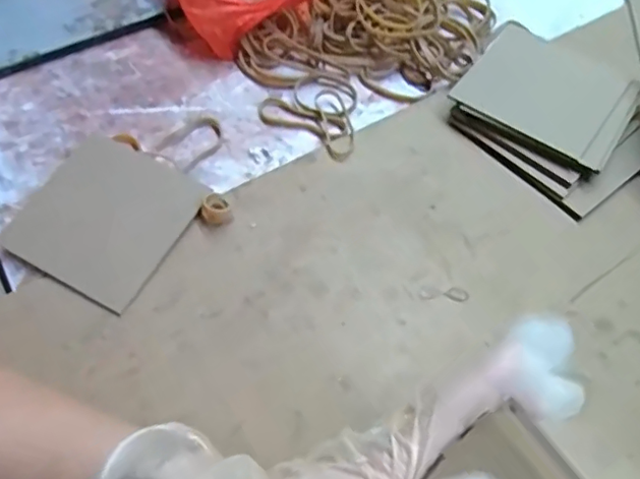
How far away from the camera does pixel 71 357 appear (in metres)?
0.343

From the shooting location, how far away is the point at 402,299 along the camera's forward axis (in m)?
0.372

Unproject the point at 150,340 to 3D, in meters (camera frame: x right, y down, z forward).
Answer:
(-0.106, 0.063, 0.350)

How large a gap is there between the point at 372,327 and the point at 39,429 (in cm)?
19.7

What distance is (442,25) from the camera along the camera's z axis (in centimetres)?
48.6

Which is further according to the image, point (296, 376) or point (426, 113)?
point (426, 113)

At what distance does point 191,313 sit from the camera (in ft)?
1.174

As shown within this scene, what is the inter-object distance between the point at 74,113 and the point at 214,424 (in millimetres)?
279

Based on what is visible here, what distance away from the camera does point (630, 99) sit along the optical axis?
44.3cm

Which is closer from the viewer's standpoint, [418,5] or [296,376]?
[296,376]

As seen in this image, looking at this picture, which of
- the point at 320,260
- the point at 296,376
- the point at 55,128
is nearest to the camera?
the point at 296,376

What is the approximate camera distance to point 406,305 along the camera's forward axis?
1.215ft

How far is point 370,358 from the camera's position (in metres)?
0.351

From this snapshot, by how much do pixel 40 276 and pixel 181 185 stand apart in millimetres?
112

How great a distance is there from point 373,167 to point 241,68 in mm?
155

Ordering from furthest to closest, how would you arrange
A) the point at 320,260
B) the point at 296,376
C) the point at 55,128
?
the point at 55,128, the point at 320,260, the point at 296,376

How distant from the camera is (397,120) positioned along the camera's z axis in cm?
44.9

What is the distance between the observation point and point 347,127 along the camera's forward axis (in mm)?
443

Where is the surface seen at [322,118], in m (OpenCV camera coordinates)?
(0.002, -0.096, 0.450)

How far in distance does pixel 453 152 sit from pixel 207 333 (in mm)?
229

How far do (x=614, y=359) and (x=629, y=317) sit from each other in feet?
0.109

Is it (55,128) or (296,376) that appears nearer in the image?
(296,376)

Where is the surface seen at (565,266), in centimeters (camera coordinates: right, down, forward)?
(16.4, 1.8, 38.3)
